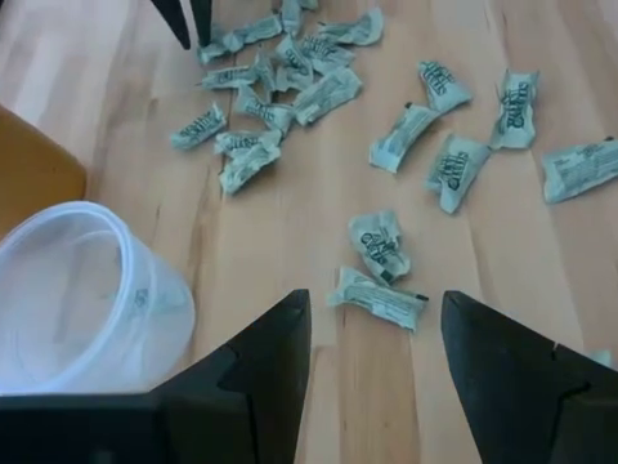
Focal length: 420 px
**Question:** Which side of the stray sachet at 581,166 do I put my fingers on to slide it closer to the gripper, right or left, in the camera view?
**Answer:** right

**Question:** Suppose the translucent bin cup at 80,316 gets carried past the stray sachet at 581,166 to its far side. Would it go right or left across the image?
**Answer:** right

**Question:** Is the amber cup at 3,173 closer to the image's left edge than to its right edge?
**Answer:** yes

